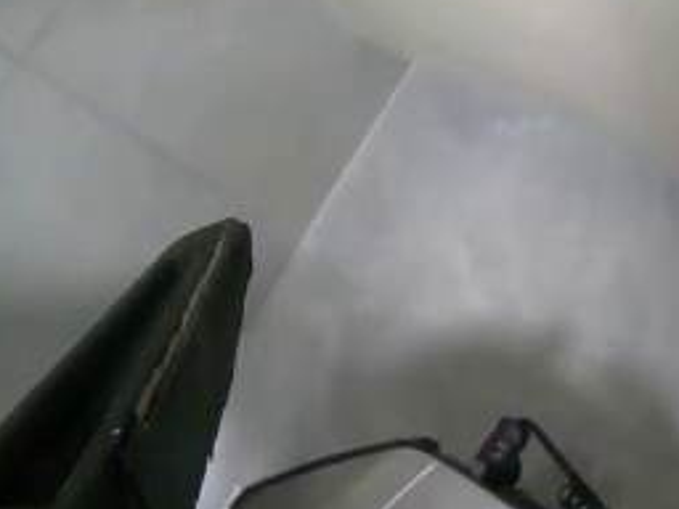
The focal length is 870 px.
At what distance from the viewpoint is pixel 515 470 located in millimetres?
663

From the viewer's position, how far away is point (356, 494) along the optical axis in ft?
2.254

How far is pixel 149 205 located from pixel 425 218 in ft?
0.901

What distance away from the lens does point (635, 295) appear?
2.605 ft

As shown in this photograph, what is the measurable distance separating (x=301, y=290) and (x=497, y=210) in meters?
0.231

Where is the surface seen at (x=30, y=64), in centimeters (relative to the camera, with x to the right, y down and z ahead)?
(-21.9, -13.8, 69.6)

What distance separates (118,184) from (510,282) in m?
0.369

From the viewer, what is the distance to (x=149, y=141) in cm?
79.6

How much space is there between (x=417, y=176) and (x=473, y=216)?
81mm

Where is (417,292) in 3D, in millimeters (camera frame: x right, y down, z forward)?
(84, 40, 899)

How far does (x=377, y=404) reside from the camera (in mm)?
877

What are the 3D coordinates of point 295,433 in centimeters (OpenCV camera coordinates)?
(-3.9, 18.4, 91.1)

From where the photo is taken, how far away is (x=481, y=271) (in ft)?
2.863

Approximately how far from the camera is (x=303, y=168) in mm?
934

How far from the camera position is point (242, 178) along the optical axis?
0.884 meters

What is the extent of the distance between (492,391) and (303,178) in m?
0.299

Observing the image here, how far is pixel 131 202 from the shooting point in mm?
808
